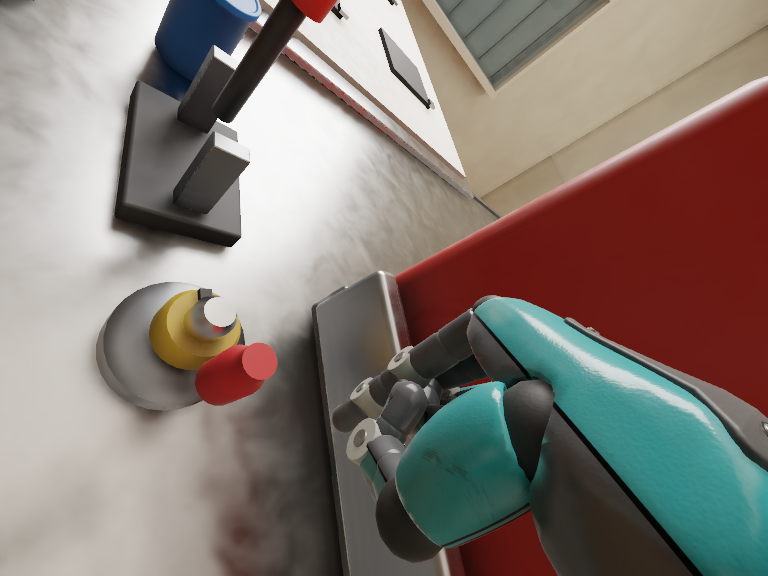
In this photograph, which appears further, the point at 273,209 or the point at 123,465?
the point at 273,209

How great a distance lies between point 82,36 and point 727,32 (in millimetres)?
4447

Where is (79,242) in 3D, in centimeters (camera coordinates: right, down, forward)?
(-28.0, -4.2, 30.4)

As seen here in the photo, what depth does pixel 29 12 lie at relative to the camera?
1.153ft

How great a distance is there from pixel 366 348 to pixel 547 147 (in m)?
4.118

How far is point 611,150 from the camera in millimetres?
3405

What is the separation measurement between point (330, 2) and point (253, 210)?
28.1 cm

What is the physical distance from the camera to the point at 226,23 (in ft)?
1.398

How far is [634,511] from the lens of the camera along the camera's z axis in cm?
3.6

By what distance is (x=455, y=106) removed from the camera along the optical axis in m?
2.929

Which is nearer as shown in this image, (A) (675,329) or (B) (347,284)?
(A) (675,329)

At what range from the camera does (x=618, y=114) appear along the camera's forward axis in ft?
11.205

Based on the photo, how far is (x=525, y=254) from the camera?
1.035 feet

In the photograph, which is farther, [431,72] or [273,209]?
[431,72]

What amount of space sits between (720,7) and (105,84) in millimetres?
4152

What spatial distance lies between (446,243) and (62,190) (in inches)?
32.36

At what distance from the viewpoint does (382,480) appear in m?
0.070

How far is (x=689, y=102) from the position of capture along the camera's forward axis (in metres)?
3.051

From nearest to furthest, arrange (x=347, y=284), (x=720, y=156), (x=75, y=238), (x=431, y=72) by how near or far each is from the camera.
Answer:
(x=720, y=156) → (x=75, y=238) → (x=347, y=284) → (x=431, y=72)

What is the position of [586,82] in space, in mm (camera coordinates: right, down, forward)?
(1820, -1847, 2970)

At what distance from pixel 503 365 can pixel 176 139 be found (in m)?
0.462

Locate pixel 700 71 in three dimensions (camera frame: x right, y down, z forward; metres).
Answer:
(2.908, -1.989, 3.035)

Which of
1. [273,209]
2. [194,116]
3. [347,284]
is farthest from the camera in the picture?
[347,284]
